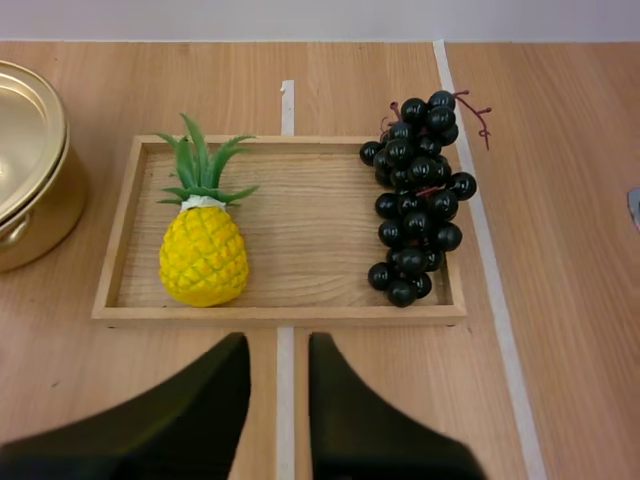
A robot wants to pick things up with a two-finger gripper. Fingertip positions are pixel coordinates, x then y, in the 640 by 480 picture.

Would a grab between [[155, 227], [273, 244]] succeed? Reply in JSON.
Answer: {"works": true}

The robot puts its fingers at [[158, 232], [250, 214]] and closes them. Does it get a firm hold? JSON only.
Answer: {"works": true}

